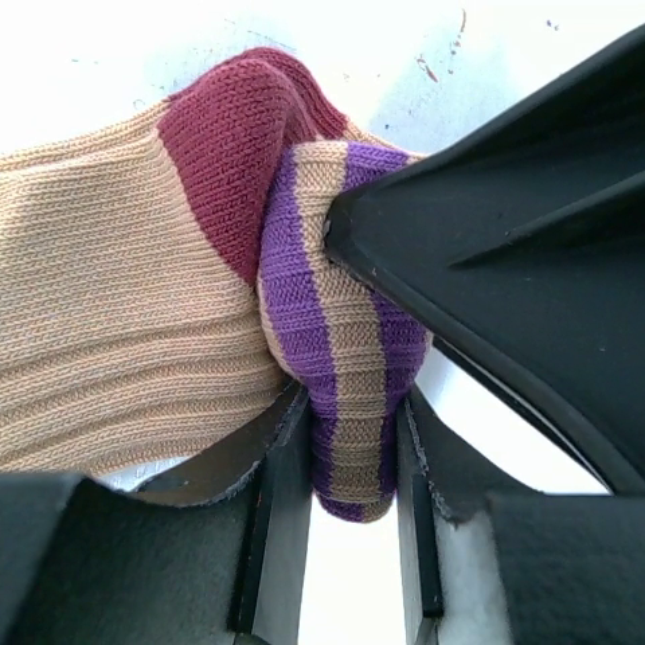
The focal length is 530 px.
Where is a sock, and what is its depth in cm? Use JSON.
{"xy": [340, 336], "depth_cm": 11.5}
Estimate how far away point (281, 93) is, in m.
0.106
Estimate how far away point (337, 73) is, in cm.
14.0
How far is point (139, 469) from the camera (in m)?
0.133
